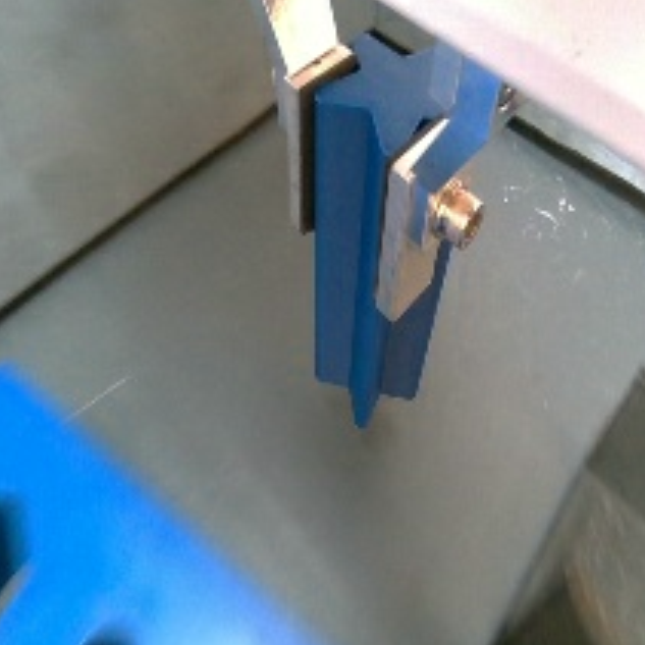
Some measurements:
- the spot at pixel (x=187, y=212) depth from viewpoint: 29.0 centimeters
- depth gap the spot at pixel (x=502, y=187) vs the spot at pixel (x=563, y=560): 11.5 centimeters
- the spot at pixel (x=145, y=273) or the spot at pixel (x=249, y=463) farther away: The spot at pixel (x=145, y=273)
- more remote of the spot at pixel (x=539, y=554) and the spot at pixel (x=163, y=267): The spot at pixel (x=163, y=267)
- Distance (the spot at pixel (x=145, y=273), the spot at pixel (x=163, y=267)): 1.0 centimeters
- point-to-point distance the spot at pixel (x=539, y=554)–the spot at pixel (x=187, y=212): 23.0 centimeters
